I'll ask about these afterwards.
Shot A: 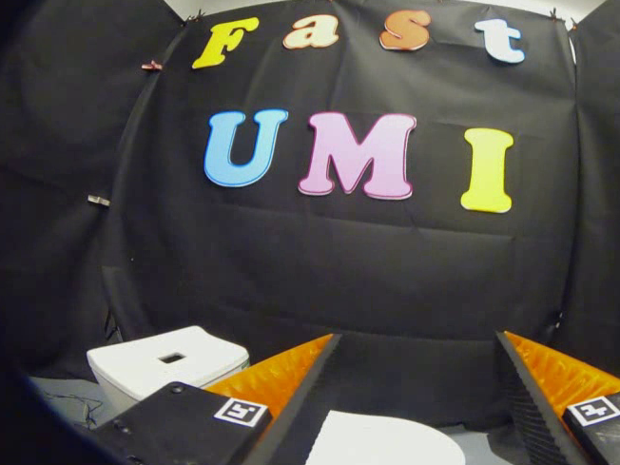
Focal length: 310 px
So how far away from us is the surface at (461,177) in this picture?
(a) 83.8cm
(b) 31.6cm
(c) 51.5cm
a
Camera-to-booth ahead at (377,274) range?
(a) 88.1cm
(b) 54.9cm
a
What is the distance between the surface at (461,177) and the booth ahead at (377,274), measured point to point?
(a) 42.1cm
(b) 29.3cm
a
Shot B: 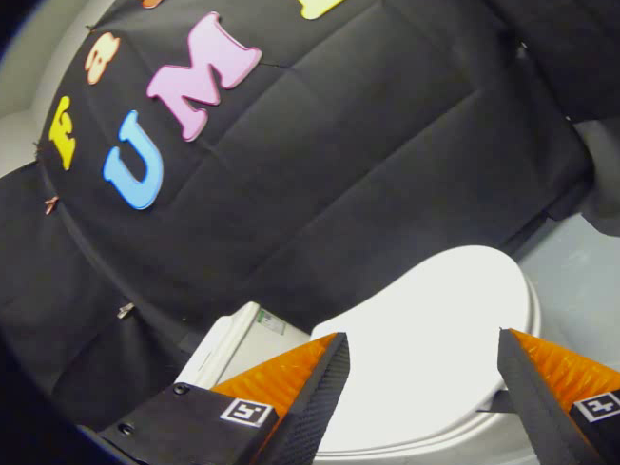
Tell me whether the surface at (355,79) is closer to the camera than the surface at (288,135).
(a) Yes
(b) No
a
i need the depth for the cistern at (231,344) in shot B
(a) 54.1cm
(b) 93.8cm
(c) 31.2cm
a
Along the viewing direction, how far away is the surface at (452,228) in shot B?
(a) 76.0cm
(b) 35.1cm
a
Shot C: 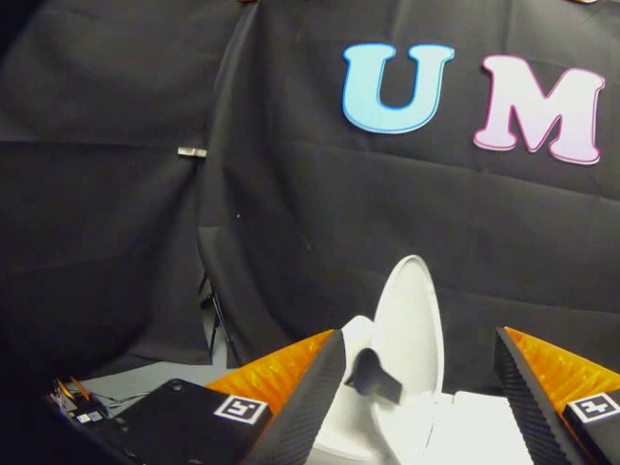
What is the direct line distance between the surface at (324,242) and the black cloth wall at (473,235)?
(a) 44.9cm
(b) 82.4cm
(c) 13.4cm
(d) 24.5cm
a
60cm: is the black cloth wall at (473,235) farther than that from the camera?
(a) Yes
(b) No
a
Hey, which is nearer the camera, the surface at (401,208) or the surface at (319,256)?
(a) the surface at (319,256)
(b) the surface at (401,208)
b
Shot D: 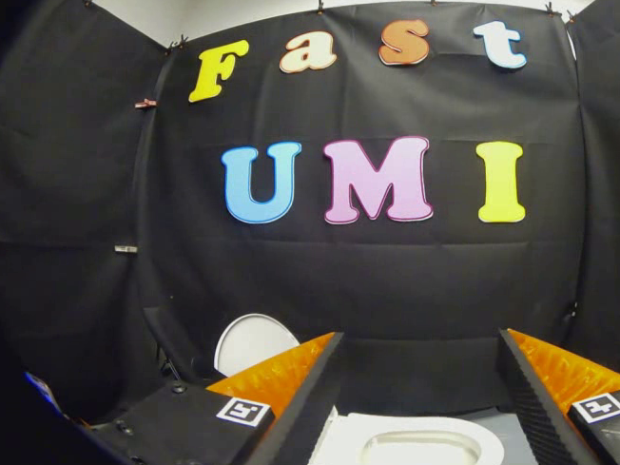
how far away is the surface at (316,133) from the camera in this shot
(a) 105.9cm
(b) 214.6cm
a
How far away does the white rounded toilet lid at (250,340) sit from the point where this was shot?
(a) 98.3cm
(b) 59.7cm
b
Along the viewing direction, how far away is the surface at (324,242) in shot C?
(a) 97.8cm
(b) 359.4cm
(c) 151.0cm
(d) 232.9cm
a
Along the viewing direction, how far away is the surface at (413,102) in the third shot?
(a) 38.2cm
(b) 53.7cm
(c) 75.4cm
c
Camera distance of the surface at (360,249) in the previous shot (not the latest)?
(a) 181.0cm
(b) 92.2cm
b
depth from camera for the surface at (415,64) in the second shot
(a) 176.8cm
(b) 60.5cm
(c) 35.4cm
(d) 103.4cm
b
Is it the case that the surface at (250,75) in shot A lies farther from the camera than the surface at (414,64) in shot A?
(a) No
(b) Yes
b
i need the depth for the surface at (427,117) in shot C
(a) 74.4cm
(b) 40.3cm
a
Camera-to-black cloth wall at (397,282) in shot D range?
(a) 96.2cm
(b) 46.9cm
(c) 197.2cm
a
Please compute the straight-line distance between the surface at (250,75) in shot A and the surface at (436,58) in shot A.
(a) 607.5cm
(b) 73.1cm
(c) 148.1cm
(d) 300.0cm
b
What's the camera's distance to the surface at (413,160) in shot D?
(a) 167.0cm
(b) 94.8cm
b
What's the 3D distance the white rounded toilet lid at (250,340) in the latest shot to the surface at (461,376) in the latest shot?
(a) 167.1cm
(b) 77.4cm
b
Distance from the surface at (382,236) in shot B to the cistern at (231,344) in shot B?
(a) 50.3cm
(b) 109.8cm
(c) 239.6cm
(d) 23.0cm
a
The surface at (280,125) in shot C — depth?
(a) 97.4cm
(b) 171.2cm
a
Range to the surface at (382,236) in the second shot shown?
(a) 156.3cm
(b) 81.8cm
b
